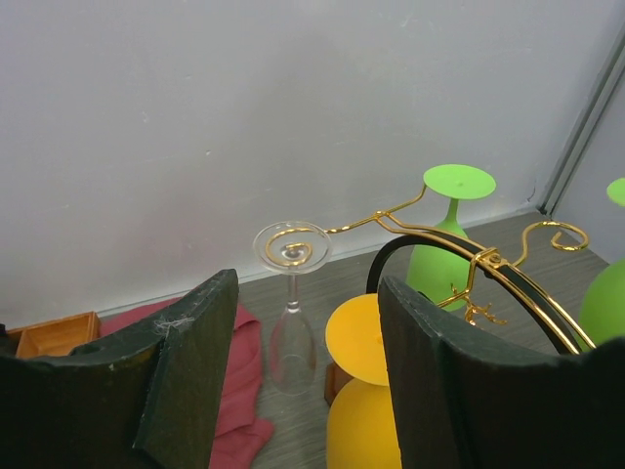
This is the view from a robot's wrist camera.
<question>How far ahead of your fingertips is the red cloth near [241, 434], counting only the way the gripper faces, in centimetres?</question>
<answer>Looks like 2.3 cm.</answer>
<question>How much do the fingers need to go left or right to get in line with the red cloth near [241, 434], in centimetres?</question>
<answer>8.2 cm left, approximately.</answer>
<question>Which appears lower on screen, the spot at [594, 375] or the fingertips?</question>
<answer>In the photo, the spot at [594, 375] appears lower than the fingertips.</answer>
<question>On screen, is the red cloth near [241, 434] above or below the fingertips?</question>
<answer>The red cloth near [241, 434] appears below the fingertips in the picture.</answer>
